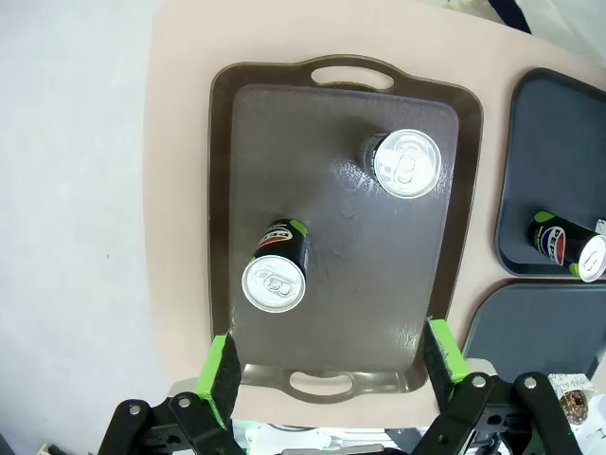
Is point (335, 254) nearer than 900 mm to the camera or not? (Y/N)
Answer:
Y.
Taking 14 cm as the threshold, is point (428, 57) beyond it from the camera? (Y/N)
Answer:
Y.
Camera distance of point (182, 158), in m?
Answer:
0.366 m, roughly.
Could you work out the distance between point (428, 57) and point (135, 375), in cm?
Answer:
Roughly 191.2 cm.
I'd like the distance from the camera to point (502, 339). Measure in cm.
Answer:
42.1 cm from the camera.
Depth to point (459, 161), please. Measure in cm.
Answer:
It's about 34.9 cm away.
